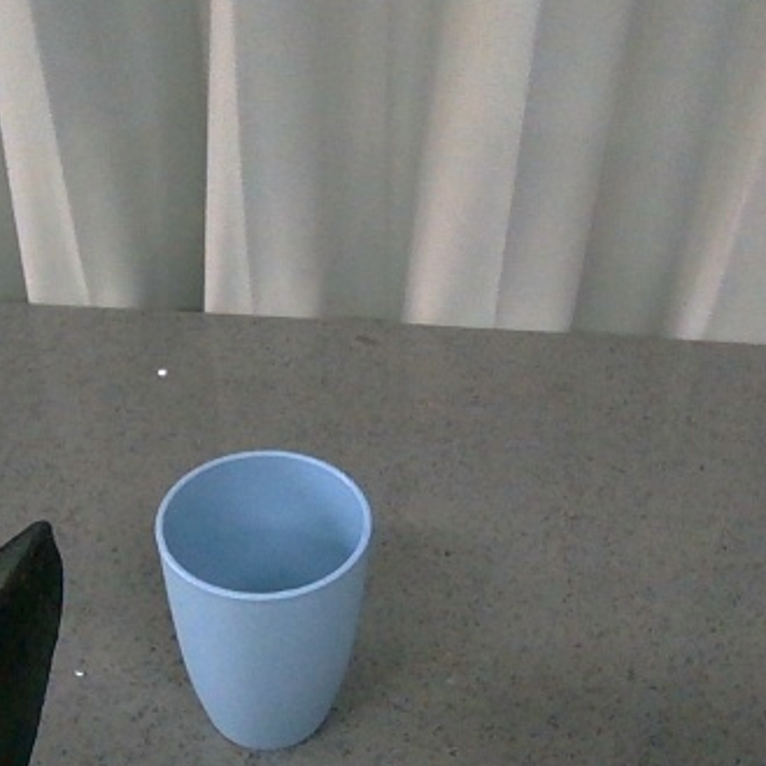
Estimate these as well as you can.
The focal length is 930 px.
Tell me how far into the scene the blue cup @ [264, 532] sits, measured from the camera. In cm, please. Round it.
40 cm.

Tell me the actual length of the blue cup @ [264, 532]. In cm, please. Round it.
12 cm.

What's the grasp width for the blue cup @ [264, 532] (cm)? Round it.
7 cm.

